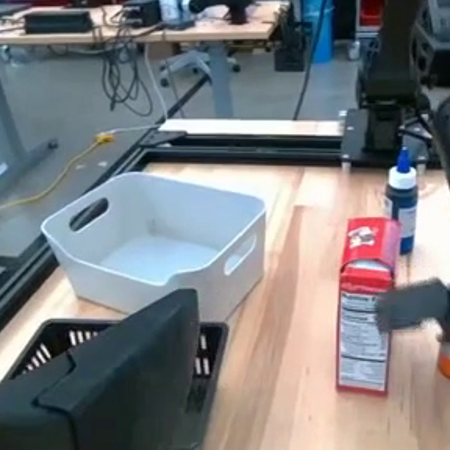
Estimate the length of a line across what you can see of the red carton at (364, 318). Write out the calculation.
Real span ~ 13.7 cm
Endpoints: (358, 391), (373, 218)
Apparent span = sqrt((373 - 358)**2 + (391 - 218)**2) = 174 px
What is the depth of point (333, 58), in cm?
429.9
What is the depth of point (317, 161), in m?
0.758
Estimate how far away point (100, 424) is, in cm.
6.5
